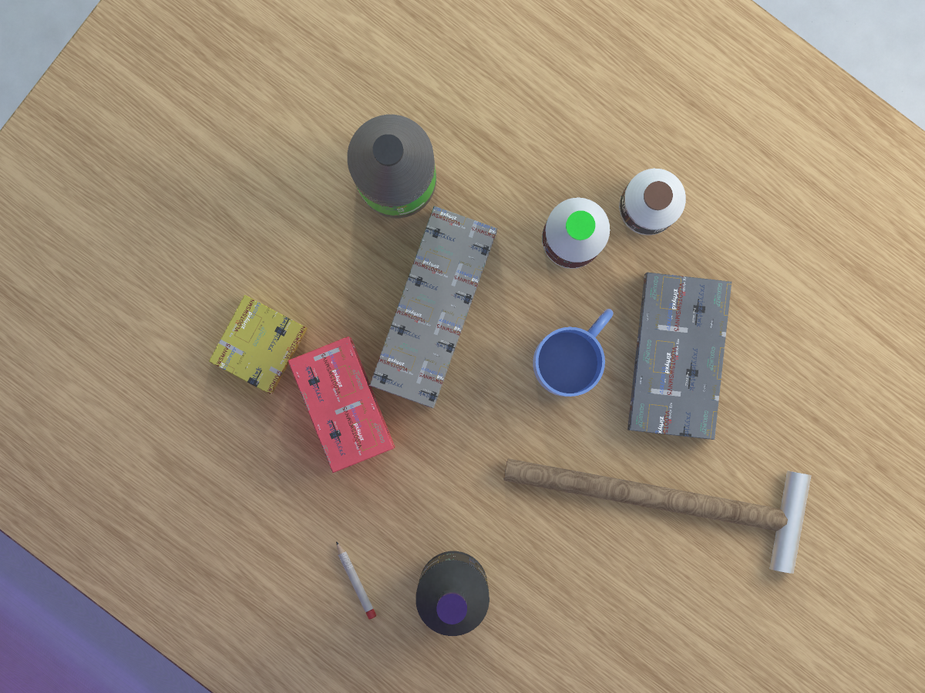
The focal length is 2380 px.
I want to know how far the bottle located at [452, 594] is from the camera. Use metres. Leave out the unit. 2.34
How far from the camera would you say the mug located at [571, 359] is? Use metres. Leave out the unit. 2.64
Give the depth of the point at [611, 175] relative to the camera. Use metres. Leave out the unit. 2.65
